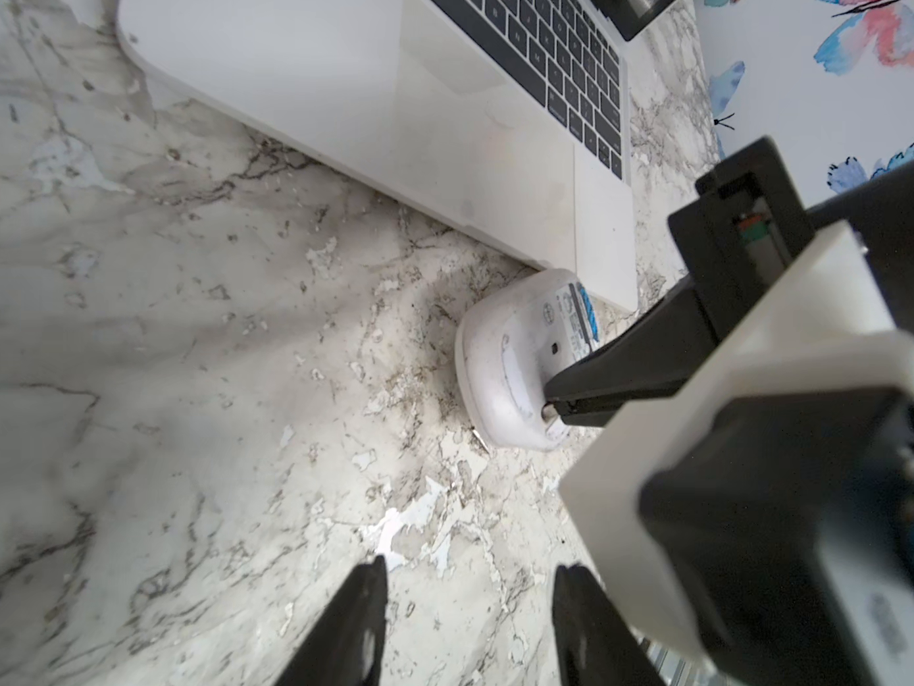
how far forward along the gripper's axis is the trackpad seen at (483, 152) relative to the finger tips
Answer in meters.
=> 0.170 meters.
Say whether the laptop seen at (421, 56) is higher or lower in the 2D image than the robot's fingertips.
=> Higher.
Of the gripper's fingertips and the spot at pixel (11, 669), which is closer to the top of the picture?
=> The gripper's fingertips.
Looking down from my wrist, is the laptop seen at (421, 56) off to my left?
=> Yes.
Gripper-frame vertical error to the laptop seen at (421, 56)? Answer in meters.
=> 0.102 meters up.
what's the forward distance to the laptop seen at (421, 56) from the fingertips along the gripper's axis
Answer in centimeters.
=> 16.3 centimeters.
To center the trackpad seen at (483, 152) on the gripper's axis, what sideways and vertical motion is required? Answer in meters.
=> 0.007 meters right and 0.064 meters up.
